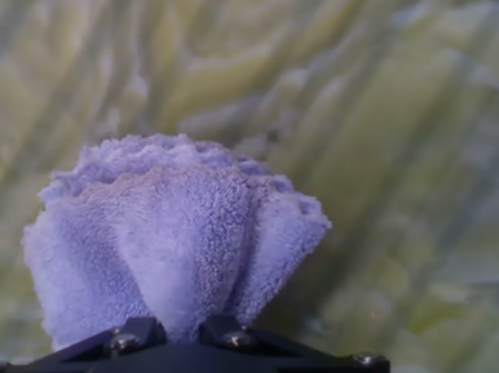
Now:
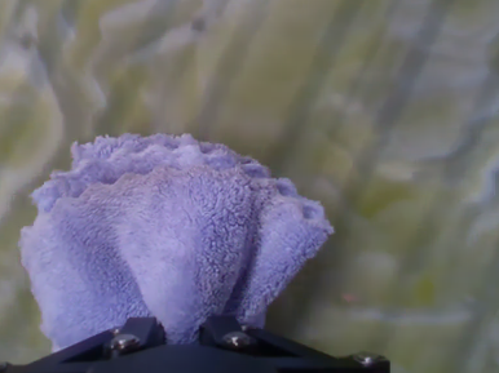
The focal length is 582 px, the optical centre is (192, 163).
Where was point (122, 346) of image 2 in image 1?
on the gripper
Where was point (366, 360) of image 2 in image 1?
on the gripper
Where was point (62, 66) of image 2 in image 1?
hidden
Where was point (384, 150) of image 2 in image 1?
[440, 271]
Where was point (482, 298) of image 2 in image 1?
out of view
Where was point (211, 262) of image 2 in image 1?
moved
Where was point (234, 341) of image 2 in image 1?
on the gripper
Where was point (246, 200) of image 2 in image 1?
moved
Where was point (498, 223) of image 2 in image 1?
out of view
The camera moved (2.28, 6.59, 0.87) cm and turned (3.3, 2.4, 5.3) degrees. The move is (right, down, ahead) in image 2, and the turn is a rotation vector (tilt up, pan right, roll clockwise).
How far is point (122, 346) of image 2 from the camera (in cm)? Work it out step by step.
Same point in image 1: it moves with the camera, so can't triangulate
Depth by eye ≈ 12.9 cm
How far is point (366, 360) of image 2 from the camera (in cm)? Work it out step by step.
Same point in image 1: it moves with the camera, so can't triangulate
Depth by eye ≈ 12.1 cm
